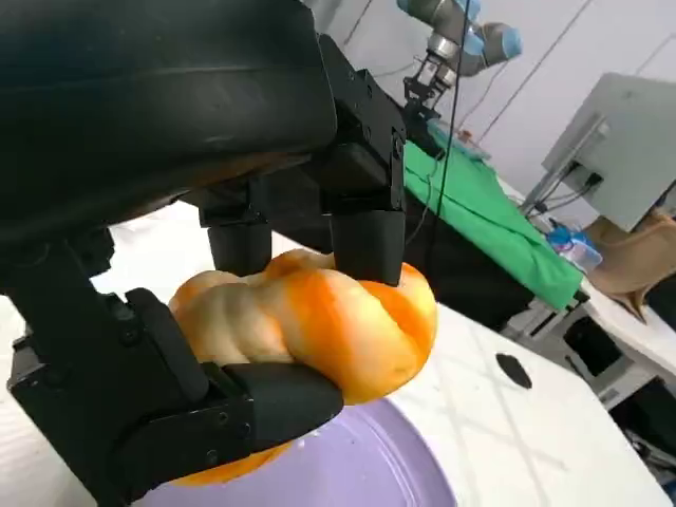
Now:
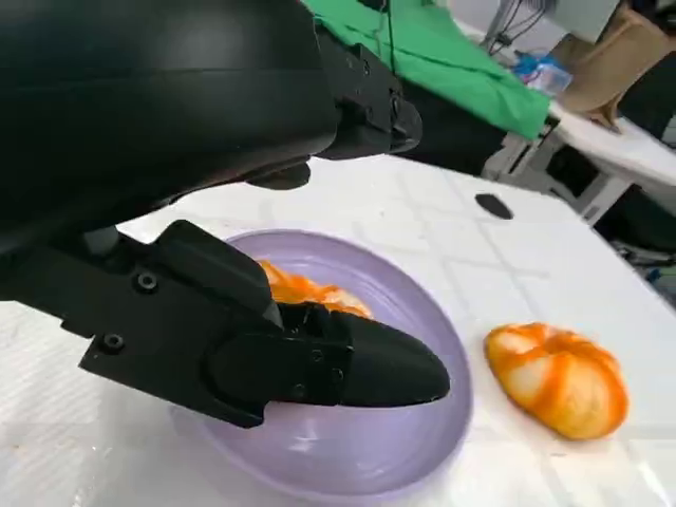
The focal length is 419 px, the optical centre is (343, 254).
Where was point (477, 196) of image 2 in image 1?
[498, 356]
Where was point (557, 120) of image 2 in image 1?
[586, 297]
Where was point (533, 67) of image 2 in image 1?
[567, 239]
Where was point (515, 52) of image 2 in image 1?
[551, 220]
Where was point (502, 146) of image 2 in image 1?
[528, 307]
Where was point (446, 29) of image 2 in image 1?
[490, 186]
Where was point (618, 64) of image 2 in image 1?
[649, 257]
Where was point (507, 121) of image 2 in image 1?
[537, 286]
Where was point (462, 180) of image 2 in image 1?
[485, 334]
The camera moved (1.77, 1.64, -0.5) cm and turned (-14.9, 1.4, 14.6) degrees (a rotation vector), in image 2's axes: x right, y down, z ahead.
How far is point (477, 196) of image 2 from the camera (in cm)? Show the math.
Same point in image 1: (498, 356)
Lens distortion: small
With the camera's turn undone = (498, 356) rotated by (14.9, -1.4, -14.6) degrees = (491, 206)
Parallax in x = 491 - 477 = 14 px
Pixels from centre = 491 - 343 = 148 px
Depth = (focal length · move right - pixels from centre · move ahead) / parallax = (419 · 1.77 - 148 · (-0.5)) / 14 = (741.63 - (-74)) / 14 = 815.63 / 14 = 58.3 cm
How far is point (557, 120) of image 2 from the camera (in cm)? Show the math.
Same point in image 1: (586, 297)
Lens distortion: small
With the camera's turn undone = (586, 297) rotated by (14.9, -1.4, -14.6) degrees = (568, 126)
Parallax in x = 568 - 557 = 11 px
Pixels from centre = 568 - 343 = 225 px
Depth = (focal length · move right - pixels from centre · move ahead) / parallax = (419 · 1.77 - 225 · (-0.5)) / 11 = (741.63 - (-112.5)) / 11 = 854.13 / 11 = 77.6 cm
